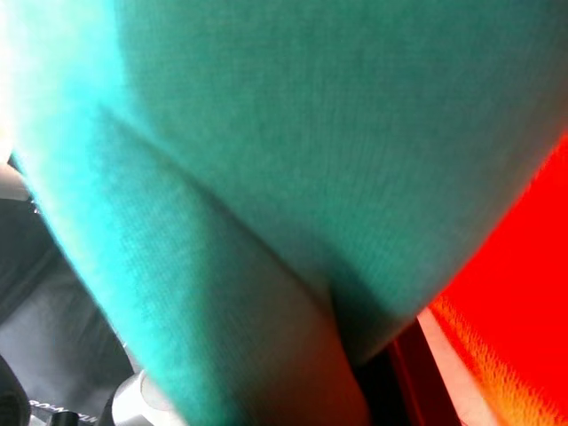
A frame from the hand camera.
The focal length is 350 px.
the spot at 243,343 depth (from camera) (inches): 2.1
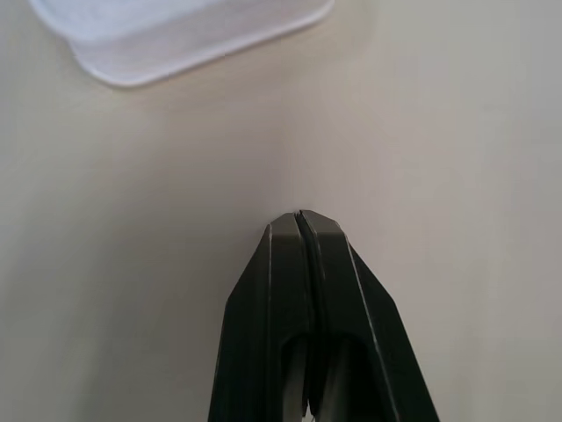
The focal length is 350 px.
the spot at 316,178 depth (from camera) (inches): 4.1
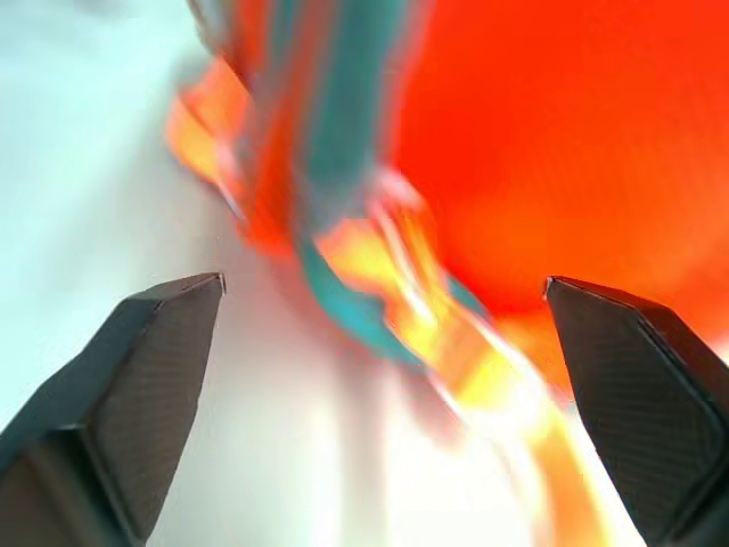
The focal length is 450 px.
the spot at 350,471 depth (from camera) (inches): 6.6
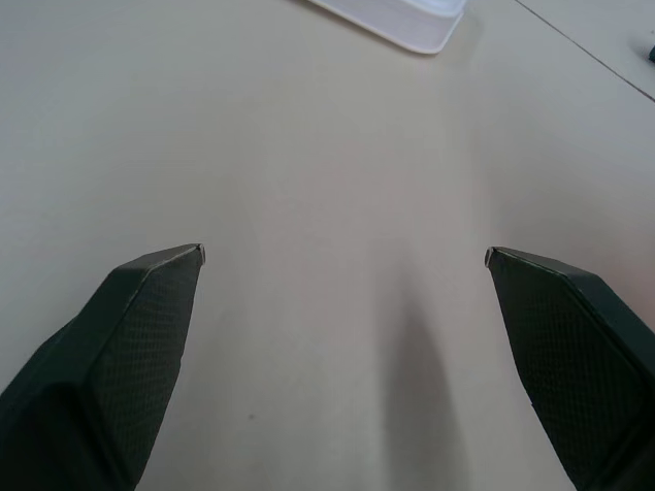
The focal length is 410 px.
the spot at 304,19 depth (from camera) (inches): 8.5
